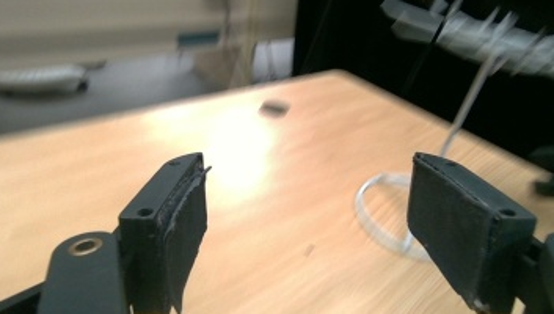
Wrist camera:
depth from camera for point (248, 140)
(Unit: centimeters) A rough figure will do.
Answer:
~50 cm.
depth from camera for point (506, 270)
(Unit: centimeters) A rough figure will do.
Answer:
~7 cm.
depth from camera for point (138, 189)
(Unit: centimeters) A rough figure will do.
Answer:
~39 cm.
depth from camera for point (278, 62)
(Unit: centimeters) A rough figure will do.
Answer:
~221 cm.
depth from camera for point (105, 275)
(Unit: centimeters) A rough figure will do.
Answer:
~6 cm.
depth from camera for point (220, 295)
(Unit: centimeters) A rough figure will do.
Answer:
~29 cm.
